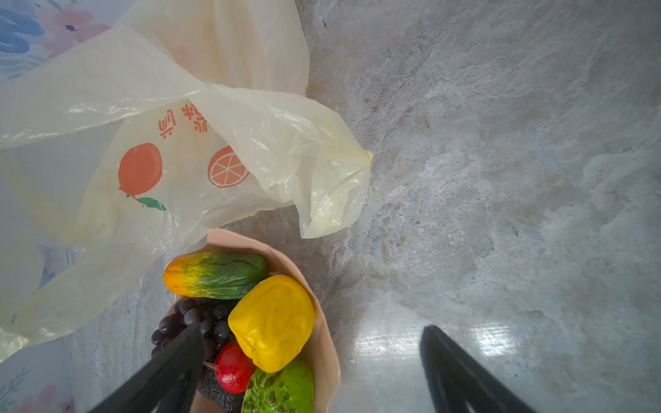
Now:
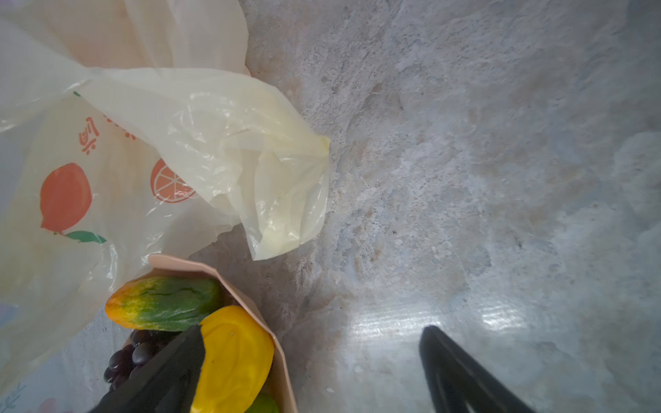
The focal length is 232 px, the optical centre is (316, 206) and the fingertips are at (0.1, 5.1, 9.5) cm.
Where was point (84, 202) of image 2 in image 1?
[155, 175]
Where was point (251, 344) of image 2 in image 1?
[301, 302]
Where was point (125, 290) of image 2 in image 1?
[184, 260]
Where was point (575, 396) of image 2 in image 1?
[559, 355]
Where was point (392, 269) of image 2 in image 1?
[415, 253]
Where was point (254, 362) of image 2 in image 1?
[304, 316]
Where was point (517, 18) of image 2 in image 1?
[516, 69]
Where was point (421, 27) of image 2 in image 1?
[445, 69]
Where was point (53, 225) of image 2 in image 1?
[128, 189]
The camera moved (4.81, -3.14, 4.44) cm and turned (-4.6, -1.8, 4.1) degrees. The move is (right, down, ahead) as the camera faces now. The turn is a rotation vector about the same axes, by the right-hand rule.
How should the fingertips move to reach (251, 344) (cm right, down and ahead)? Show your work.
Match in image 1: (301, 302)
Lens distortion: small
Corrected for the turn = (301, 302) rotated by (4.6, 1.8, -4.1) degrees = (315, 281)
Shift in x = 315 - 251 = 64 px
Pixels from centre = 315 - 316 = -1 px
Depth = (focal length * move right - pixels from centre * move ahead) / shift = (232 * 4.81 - (-1) * 4.44) / 64 = (1115.92 - (-4.44)) / 64 = 1120.36 / 64 = 17.5 cm
Right of the camera ≈ -4.8 cm
Down from the camera ≈ 9.7 cm
From the fingertips = (right, down, depth) - fingertips = (-4.8, 9.7, 17.5) - (0.1, 5.1, 9.5) = (-4.9, 4.6, 8.0) cm
If I closed now, would that point be between the fingertips? no
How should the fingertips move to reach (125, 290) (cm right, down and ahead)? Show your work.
Match in image 1: (184, 260)
Lens distortion: small
Corrected for the turn = (184, 260) rotated by (4.6, 1.8, -4.1) degrees = (199, 249)
Shift in x = 199 - 125 = 74 px
Pixels from centre = 199 - 316 = -117 px
Depth = (focal length * move right - pixels from centre * move ahead) / shift = (232 * 4.81 - (-117) * 4.44) / 74 = (1115.92 - (-519.48)) / 74 = 1635.4 / 74 = 22.1 cm
Right of the camera ≈ -18.1 cm
Down from the camera ≈ 7.6 cm
From the fingertips = (right, down, depth) - fingertips = (-18.1, 7.6, 22.1) - (0.1, 5.1, 9.5) = (-18.2, 2.5, 12.6) cm
If I closed now, would that point be between the fingertips? no
